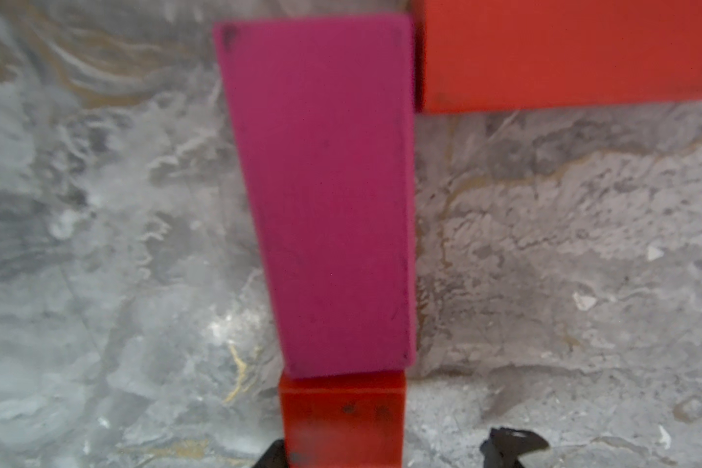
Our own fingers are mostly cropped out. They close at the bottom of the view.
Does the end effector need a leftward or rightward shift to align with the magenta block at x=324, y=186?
left

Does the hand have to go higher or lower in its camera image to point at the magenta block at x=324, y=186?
up

